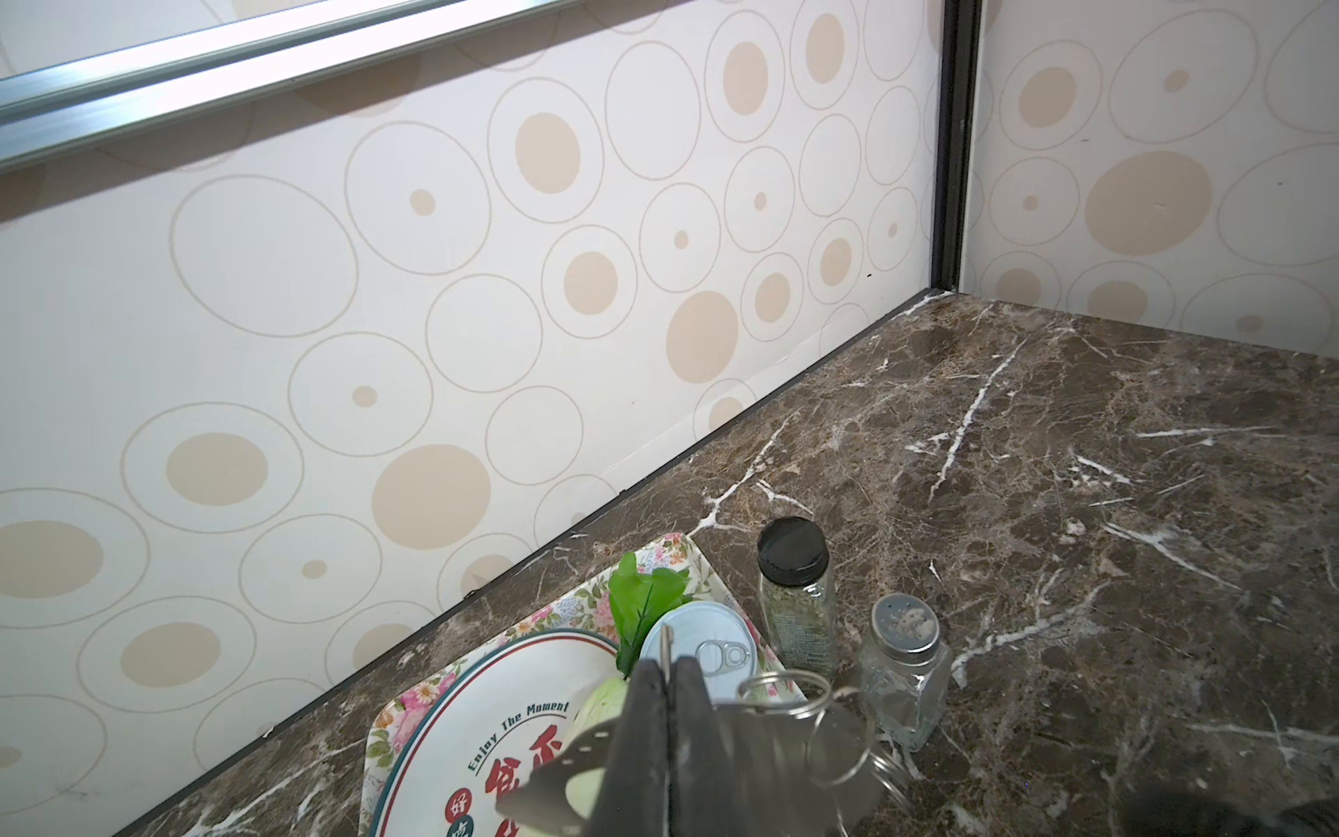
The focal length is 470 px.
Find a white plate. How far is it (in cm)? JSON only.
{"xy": [495, 727], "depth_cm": 34.9}
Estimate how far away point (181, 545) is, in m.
0.365
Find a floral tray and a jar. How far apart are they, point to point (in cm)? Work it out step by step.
Floral tray: pixel (579, 612), depth ~ 40.7 cm
Jar: pixel (904, 658), depth ~ 24.1 cm
Offset in the image plane ~ 20.2 cm
Depth offset = 40.7 - 24.1 = 16.6 cm
Distance = sqrt(offset in the image plane**2 + depth offset**2) = sqrt(20.2**2 + 16.6**2) = 26.1 cm
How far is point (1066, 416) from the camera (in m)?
0.443
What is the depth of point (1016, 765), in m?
0.262
